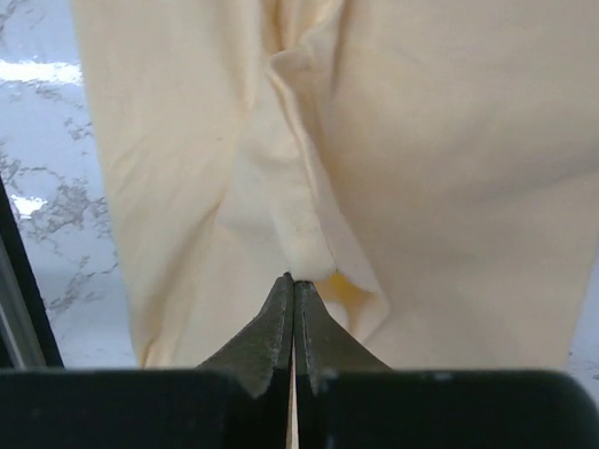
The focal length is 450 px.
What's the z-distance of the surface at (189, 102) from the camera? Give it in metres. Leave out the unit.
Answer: 0.21
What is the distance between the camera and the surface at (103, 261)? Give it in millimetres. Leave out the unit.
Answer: 284
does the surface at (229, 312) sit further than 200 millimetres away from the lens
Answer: Yep.
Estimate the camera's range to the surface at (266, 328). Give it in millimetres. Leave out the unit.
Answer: 101
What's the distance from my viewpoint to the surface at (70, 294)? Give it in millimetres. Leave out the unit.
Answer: 306
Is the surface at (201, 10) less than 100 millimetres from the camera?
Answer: Nope.
